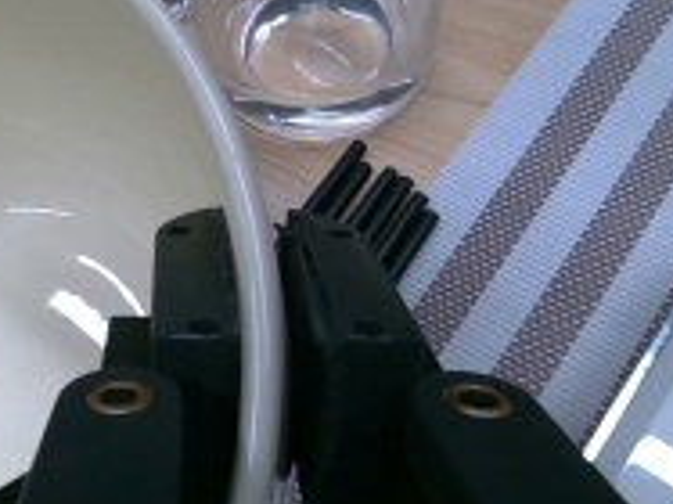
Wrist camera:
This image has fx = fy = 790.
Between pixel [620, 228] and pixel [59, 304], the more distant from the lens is pixel [620, 228].
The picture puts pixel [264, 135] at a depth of 22.2 centimeters.
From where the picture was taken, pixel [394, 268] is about 19.7 centimeters away.
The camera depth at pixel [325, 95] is 20.3 centimeters.
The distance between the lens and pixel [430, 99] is 22.6 centimeters.
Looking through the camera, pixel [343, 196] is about 20.9 centimeters away.
